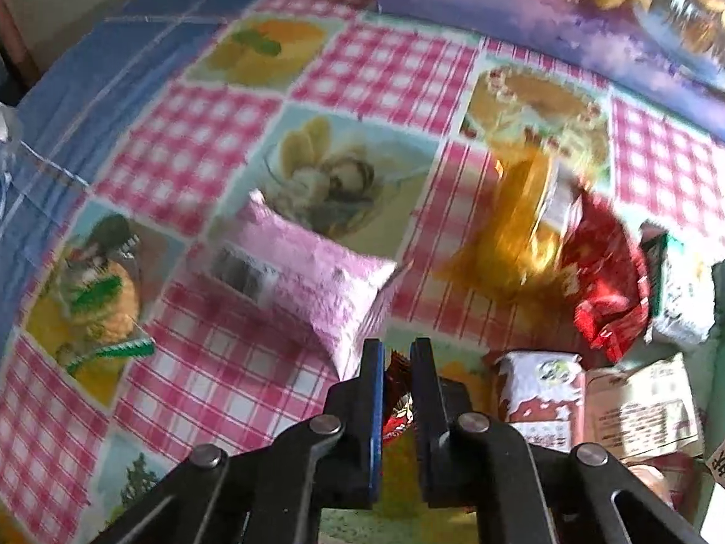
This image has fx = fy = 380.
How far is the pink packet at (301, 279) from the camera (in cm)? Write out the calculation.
Actual size ≈ 4.9 cm
Edge pixels: (271, 324), (329, 239)
Size in the image = √((329 - 271)² + (324 - 239)²) = 103 px
Distance = focal length × actual size / size in the image = 380 × 4.9 / 103 = 18.1 cm
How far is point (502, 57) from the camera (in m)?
0.30
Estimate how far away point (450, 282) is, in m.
0.21
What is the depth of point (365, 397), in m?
0.08
